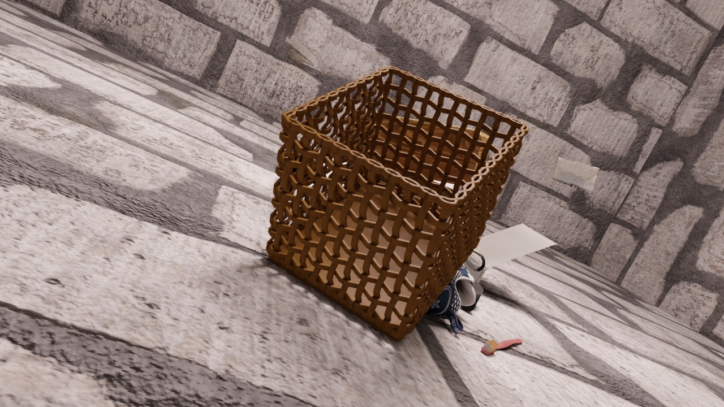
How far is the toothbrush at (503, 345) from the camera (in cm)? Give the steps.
Edges: (482, 353), (520, 339)
Physical size across the line of sight ≈ 6.4 cm
Size in pixels = √((520 - 482)² + (353 - 339)²) = 40 px
Focal length ≈ 520 px
Distance from the camera = focal length × physical size / size in pixels = 520 × 6.4 / 40 = 83.2 cm
